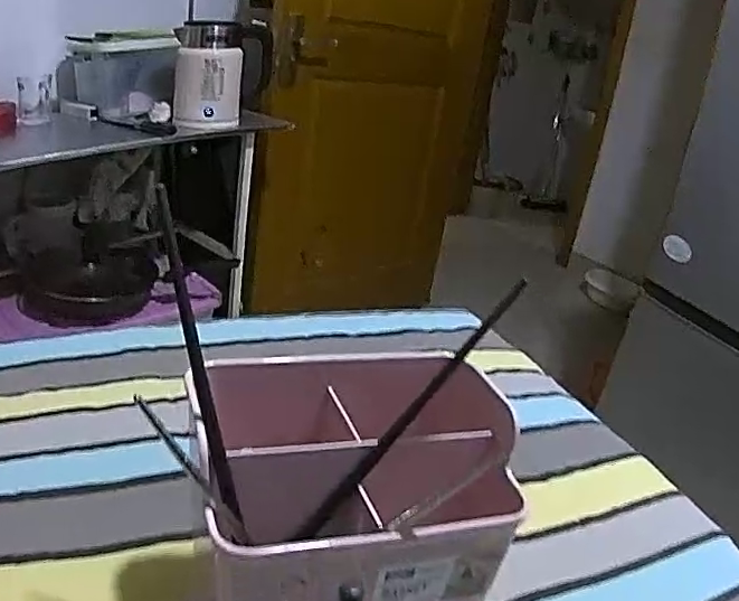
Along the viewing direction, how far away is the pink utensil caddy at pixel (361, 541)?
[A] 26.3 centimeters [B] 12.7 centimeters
A
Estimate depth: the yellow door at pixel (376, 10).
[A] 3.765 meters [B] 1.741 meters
B
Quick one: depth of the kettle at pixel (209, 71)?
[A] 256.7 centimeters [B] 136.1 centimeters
B
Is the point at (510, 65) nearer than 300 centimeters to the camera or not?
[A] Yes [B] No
B
